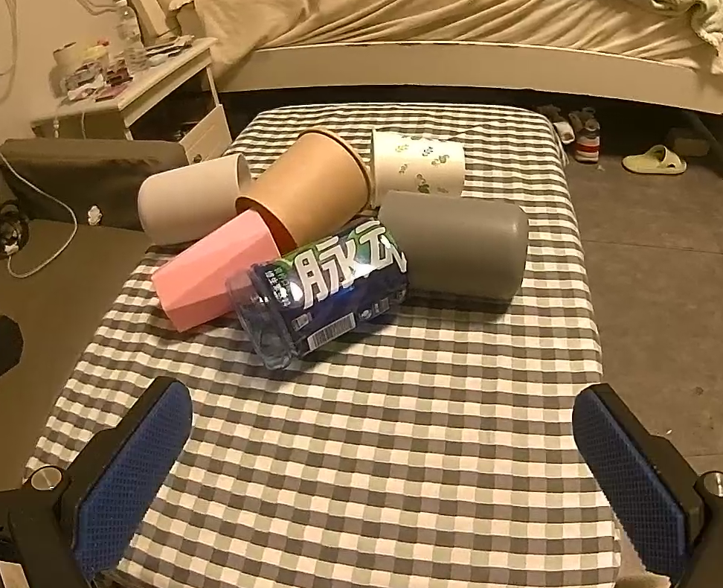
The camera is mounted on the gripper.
the floral paper cup at (419, 164) z distance from camera (centimetres): 37.9
the surface at (628, 144) z distance from camera (centimetres): 135.9
the surface at (707, 257) z distance from camera (centimetres): 98.0
